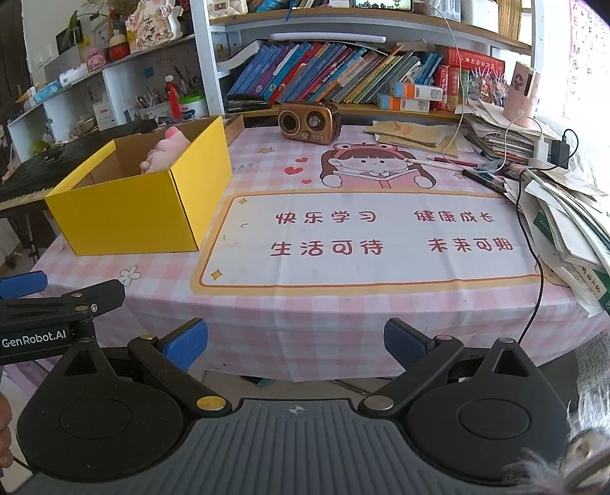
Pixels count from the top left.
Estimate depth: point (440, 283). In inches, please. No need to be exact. 11
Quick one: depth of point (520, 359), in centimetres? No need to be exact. 6
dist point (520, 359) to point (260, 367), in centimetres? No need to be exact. 33
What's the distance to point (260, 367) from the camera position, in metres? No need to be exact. 0.35
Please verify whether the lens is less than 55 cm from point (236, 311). yep
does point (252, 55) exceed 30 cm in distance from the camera yep
